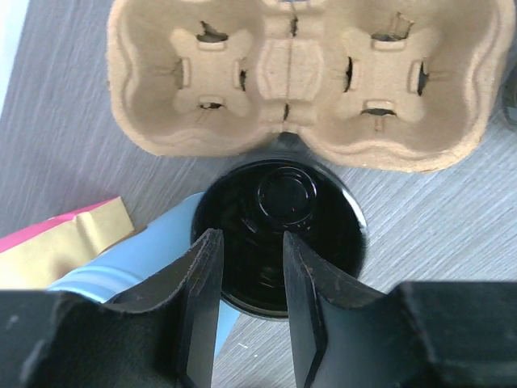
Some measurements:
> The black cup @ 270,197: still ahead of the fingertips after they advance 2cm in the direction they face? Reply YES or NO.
YES
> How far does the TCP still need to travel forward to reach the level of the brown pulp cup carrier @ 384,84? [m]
0.104m
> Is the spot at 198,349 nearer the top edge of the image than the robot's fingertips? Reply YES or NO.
NO
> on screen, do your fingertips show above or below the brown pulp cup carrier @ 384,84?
below
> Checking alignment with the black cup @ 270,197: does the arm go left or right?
right
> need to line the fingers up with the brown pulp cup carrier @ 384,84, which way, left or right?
right
